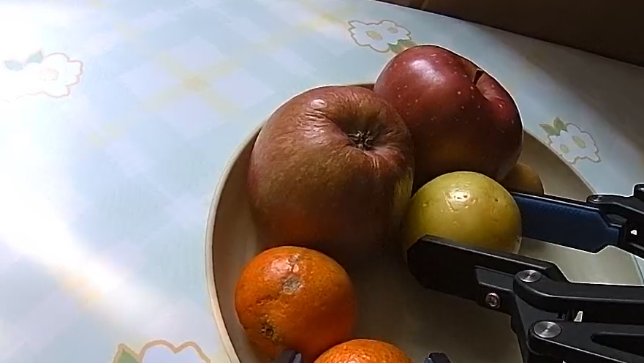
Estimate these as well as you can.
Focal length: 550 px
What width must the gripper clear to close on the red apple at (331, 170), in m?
0.056 m
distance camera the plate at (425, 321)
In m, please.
0.215 m
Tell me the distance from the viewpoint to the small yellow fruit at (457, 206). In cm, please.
19.4 cm
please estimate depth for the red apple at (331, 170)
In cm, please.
17.1 cm
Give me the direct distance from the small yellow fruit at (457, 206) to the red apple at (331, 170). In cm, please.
5.0 cm
